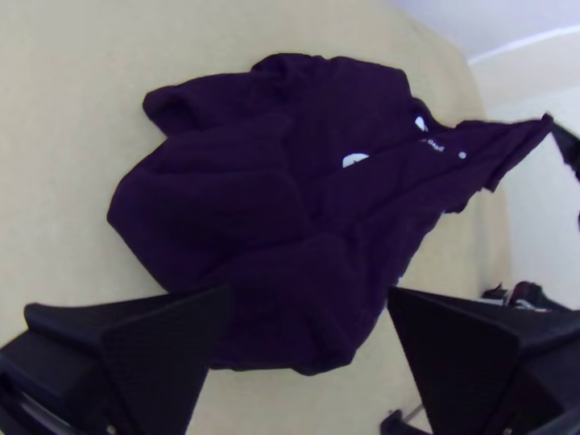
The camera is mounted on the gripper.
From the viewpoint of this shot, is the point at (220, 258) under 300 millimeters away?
Yes.
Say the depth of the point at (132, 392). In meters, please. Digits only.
0.048
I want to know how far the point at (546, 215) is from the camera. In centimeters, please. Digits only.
64.1
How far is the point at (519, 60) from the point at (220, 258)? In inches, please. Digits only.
46.4
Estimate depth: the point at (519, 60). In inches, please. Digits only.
25.2
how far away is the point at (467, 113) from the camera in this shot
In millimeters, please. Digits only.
535
